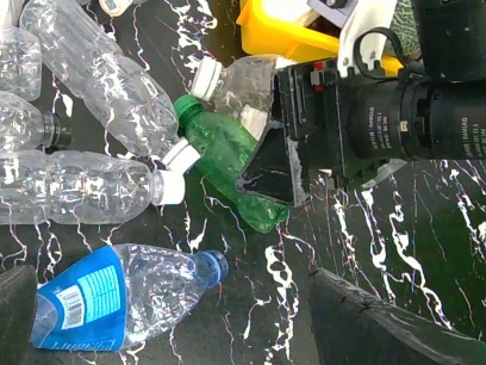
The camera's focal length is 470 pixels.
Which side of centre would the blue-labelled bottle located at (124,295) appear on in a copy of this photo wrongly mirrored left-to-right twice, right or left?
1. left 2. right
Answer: 1
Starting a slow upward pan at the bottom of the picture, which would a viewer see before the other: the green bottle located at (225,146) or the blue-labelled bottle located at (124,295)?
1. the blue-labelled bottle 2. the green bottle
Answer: 1
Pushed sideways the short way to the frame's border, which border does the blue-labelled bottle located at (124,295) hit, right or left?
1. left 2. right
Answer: 1
